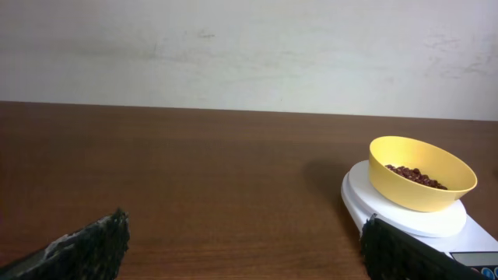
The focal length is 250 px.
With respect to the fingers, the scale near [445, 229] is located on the right.
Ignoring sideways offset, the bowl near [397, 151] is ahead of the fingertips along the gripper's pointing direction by 255mm.
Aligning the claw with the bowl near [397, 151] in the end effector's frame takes 217mm right and 105mm down.
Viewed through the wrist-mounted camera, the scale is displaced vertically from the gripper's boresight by 145mm down.
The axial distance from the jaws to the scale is 143mm.
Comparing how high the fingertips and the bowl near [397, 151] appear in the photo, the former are lower.
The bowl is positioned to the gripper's right.
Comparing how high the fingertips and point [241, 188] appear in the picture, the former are lower.
